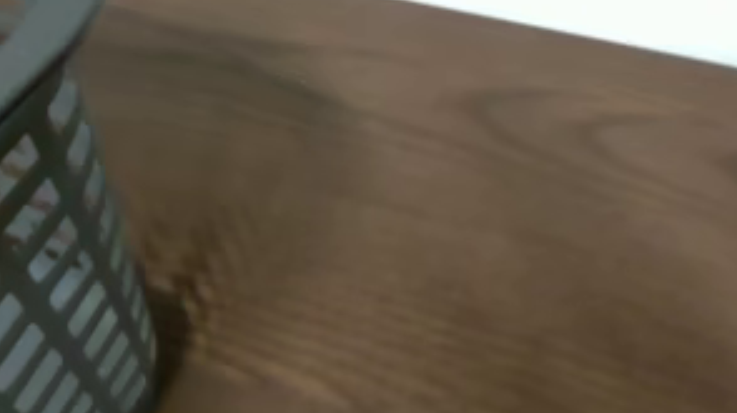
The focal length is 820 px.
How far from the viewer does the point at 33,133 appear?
0.286 meters

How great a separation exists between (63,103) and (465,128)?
349mm

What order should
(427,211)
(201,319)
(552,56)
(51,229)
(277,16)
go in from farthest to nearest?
(277,16) > (552,56) > (427,211) > (201,319) > (51,229)

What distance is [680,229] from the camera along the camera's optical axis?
53.3cm

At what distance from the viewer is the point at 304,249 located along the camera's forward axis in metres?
0.545

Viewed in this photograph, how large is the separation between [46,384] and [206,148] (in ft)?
0.938

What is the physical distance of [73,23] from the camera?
258mm

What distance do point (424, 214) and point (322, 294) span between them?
90mm

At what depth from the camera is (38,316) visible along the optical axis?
325mm

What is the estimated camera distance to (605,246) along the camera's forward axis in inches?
20.84

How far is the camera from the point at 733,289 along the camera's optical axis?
1.645 feet

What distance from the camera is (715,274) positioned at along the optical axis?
0.509 m

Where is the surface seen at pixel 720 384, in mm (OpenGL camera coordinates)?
(212, -107, -462)

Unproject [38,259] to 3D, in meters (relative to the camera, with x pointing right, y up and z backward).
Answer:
(-0.122, -0.020, -0.322)

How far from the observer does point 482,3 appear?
26.34 inches

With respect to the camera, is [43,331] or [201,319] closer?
[43,331]

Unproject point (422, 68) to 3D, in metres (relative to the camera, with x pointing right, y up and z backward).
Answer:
(0.044, 0.106, -0.642)

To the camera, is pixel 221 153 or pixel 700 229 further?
pixel 221 153

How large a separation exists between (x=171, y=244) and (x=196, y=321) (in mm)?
64

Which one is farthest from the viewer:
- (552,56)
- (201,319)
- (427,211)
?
(552,56)

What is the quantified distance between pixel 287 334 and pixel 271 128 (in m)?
0.172

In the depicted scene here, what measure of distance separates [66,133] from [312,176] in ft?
0.936

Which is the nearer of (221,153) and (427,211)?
(427,211)
